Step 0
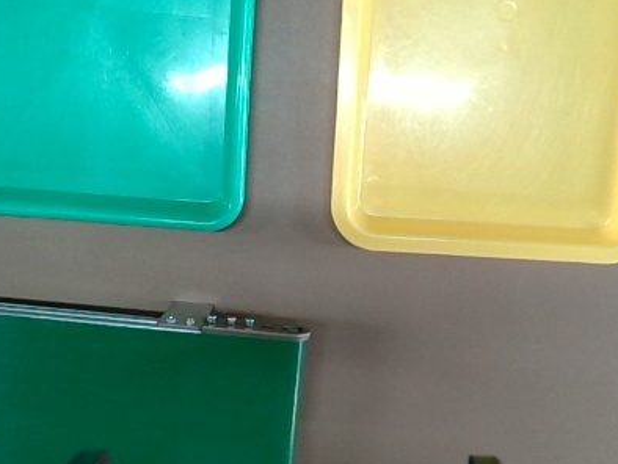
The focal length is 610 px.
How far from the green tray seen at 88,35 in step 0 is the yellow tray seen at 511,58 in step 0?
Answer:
0.34 metres
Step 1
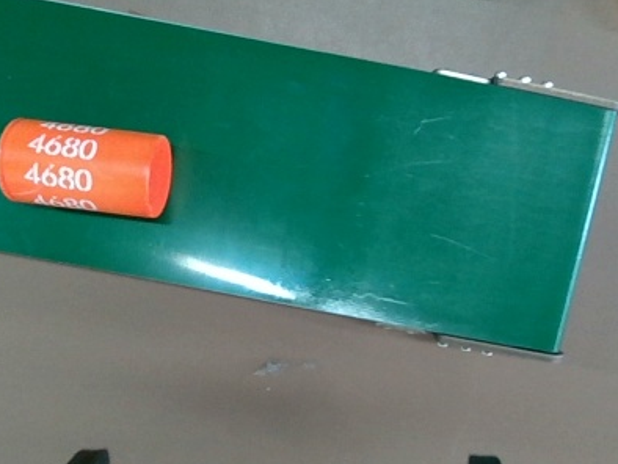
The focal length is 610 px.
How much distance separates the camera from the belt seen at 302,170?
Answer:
0.36 metres
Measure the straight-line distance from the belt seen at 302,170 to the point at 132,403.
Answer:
0.23 metres
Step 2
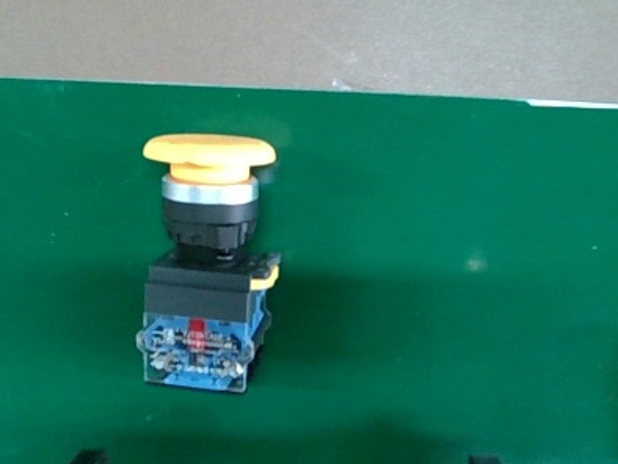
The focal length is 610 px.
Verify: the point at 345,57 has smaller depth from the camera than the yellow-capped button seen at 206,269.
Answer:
No
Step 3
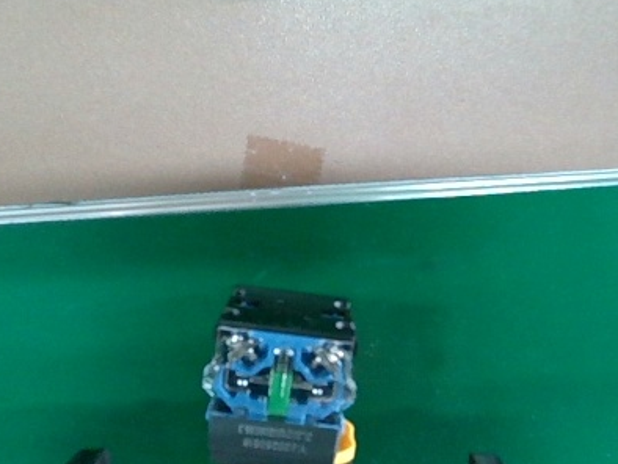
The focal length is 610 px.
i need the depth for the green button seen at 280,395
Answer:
0.13 metres
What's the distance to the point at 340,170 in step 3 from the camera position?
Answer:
0.23 metres
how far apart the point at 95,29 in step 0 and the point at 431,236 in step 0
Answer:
0.32 metres
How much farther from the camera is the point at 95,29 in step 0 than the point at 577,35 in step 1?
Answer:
0.09 metres
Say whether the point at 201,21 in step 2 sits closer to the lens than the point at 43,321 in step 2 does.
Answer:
No
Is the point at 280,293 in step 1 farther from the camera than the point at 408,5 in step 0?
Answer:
No
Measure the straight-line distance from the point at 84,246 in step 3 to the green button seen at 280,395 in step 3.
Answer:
0.07 metres
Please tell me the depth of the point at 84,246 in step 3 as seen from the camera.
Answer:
0.17 metres
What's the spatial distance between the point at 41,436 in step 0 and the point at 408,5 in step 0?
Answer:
0.45 metres
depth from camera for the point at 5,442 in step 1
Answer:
0.46 metres
